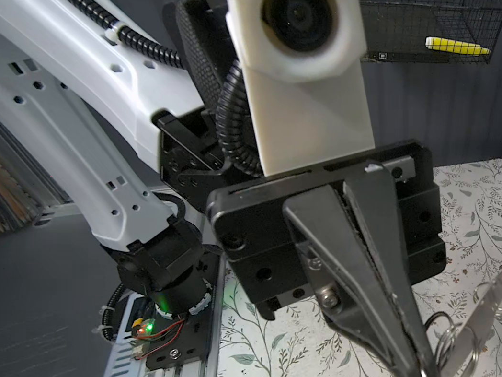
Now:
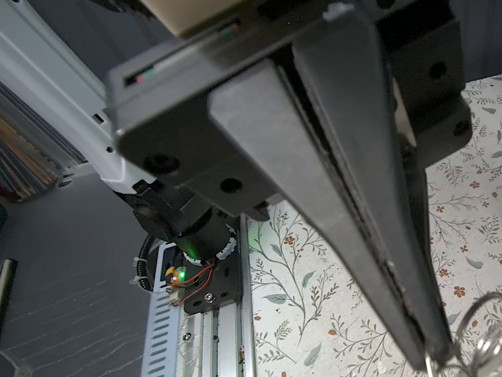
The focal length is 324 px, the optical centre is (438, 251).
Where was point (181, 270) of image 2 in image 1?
[150, 323]
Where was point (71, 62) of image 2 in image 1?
[91, 135]
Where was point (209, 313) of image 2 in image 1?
[171, 370]
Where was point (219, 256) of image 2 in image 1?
[191, 311]
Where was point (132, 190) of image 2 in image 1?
[126, 248]
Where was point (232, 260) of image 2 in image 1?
[204, 316]
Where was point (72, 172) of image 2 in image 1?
[52, 212]
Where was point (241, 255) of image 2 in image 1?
[213, 311]
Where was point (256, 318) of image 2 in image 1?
out of view
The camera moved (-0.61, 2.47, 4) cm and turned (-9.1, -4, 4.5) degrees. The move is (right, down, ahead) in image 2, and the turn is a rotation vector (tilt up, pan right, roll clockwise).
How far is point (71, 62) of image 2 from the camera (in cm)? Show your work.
Same point in image 1: (91, 135)
Lens distortion: small, but non-square pixels can throw off triangulation
Depth by eye ≈ 29.1 cm
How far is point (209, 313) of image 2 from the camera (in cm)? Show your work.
Same point in image 1: (171, 370)
Lens distortion: small, but non-square pixels can throw off triangulation
Depth by eye ≈ 43.5 cm
